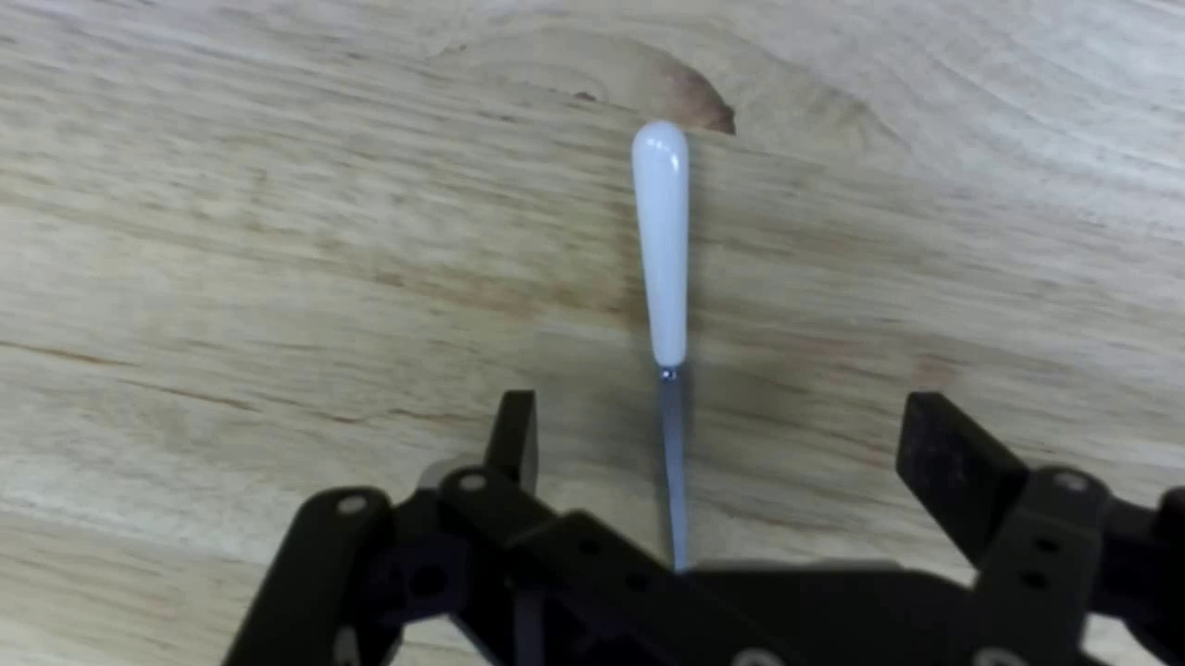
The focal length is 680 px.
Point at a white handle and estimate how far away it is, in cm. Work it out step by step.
Location: (660, 144)
Edge pixels: (660, 121), (660, 365)
Span in pixels = 365 - 121 = 244 px
True span ≈ 6.1 cm
Distance = focal length * true span / span in pixels = 680 * 6.1 / 244 = 17.0 cm
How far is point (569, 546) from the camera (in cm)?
9.1
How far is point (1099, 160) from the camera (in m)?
0.167
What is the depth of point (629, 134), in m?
0.168
